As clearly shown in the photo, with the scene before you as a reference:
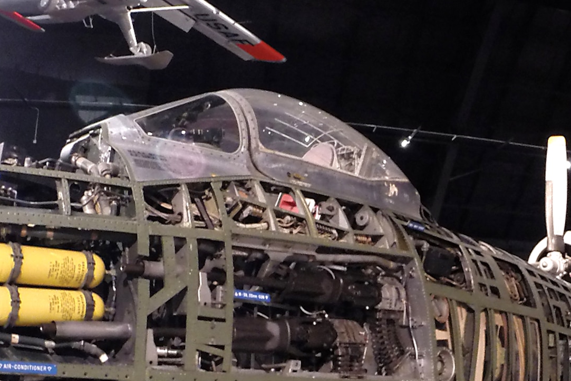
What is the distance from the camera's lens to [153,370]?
164 inches

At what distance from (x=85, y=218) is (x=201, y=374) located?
122 centimetres

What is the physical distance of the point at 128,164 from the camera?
4.74 meters

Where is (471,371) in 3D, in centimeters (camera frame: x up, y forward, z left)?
(-158, 610, -160)

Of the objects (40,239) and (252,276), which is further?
(252,276)

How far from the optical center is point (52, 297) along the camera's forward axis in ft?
13.0

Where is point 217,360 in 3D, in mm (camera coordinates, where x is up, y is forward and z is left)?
(-1111, 4489, 446)

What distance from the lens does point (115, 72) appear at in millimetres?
13810

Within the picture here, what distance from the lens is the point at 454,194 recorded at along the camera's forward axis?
18.8 metres

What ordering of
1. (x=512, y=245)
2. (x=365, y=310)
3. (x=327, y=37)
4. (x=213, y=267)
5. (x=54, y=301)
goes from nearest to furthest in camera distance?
1. (x=54, y=301)
2. (x=213, y=267)
3. (x=365, y=310)
4. (x=327, y=37)
5. (x=512, y=245)

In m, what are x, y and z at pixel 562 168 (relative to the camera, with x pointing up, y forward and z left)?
(0.28, 9.91, -3.77)

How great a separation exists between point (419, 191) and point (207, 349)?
14502mm

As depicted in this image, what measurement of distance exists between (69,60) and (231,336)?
1040 cm

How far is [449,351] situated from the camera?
5.87m

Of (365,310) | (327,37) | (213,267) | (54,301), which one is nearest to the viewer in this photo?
(54,301)

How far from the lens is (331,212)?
226 inches

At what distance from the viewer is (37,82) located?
1322cm

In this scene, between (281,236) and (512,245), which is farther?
(512,245)

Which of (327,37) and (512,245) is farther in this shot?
(512,245)

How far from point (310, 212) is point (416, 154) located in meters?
12.8

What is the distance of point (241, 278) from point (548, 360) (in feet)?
13.6

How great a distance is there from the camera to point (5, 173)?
411 cm

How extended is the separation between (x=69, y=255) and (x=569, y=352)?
596cm
